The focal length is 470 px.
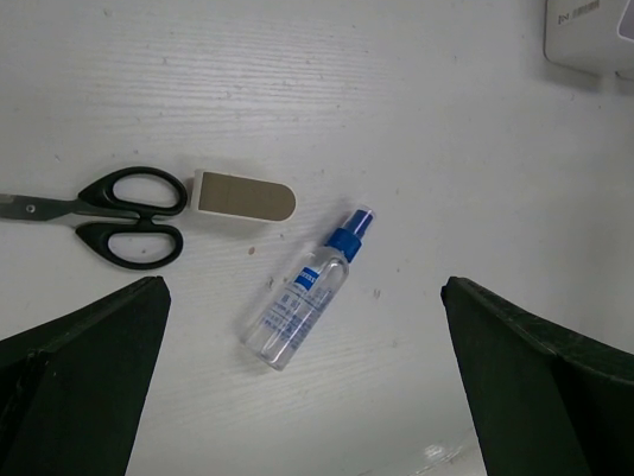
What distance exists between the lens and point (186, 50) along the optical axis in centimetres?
30.1

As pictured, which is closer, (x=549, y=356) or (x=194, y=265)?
(x=549, y=356)

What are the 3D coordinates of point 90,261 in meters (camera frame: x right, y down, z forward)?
(-0.137, 0.014, 0.283)

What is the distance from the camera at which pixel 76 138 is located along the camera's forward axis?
0.28m

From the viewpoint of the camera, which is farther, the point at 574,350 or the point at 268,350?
the point at 268,350

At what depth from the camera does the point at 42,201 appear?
0.27 meters

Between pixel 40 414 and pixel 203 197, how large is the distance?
0.21 meters

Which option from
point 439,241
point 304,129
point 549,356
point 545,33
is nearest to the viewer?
point 549,356

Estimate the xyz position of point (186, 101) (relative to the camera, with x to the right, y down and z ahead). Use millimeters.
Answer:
(-85, -89, 303)

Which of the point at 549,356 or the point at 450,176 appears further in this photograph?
the point at 450,176

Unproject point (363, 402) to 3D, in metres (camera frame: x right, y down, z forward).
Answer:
(0.037, 0.131, 0.368)

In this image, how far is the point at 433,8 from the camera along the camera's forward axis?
0.38 m

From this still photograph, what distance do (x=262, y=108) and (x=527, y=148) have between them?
261 mm

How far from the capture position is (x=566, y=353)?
0.274ft

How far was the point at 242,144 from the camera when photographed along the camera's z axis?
1.048ft

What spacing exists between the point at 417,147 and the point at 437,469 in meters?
0.28

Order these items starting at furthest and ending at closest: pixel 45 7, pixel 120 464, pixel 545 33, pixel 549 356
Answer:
pixel 545 33, pixel 45 7, pixel 120 464, pixel 549 356

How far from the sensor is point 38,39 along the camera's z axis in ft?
0.88

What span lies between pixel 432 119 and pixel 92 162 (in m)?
0.26

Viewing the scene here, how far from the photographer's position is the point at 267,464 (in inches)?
13.22

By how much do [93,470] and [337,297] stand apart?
0.26m

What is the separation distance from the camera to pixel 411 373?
0.39 meters

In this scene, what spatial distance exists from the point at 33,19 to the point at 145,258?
0.15m
